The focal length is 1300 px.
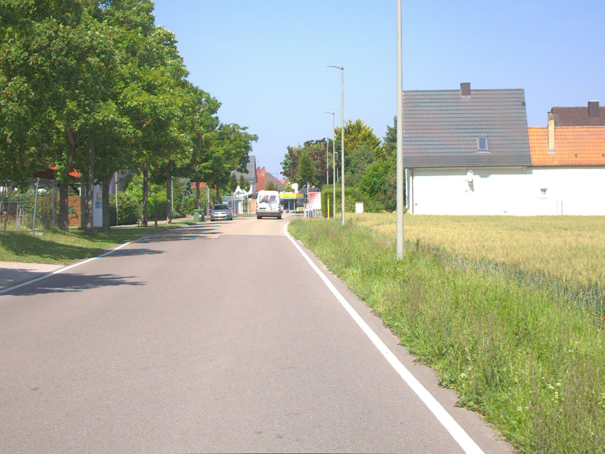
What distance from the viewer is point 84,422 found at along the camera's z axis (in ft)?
29.3

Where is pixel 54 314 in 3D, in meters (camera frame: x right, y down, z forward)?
(-3.42, 1.19, 17.81)

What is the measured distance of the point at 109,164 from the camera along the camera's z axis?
5778 centimetres

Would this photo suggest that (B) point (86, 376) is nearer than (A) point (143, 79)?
Yes

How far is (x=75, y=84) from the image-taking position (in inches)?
1394

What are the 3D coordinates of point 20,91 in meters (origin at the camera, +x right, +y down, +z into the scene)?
(-7.09, -3.39, 32.46)

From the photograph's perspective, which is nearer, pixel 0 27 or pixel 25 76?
pixel 0 27

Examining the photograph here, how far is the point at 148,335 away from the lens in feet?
49.4

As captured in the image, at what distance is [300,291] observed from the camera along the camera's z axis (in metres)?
22.2

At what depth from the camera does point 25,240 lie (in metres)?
39.2

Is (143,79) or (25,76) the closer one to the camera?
(25,76)

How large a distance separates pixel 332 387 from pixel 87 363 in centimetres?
274

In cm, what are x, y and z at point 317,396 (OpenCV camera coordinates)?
(12, 134, 1033)

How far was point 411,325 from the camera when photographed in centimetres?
1544

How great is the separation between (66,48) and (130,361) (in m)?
21.4

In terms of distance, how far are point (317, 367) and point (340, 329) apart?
11.6ft

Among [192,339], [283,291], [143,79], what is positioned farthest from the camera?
[143,79]

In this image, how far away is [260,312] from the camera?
59.7ft

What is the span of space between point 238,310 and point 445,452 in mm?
10577

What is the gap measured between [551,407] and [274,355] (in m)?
5.33

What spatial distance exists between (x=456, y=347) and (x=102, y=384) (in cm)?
334

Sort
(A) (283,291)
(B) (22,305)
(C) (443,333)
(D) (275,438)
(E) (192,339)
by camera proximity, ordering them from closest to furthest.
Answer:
(D) (275,438) < (C) (443,333) < (E) (192,339) < (B) (22,305) < (A) (283,291)

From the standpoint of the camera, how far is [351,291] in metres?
22.2
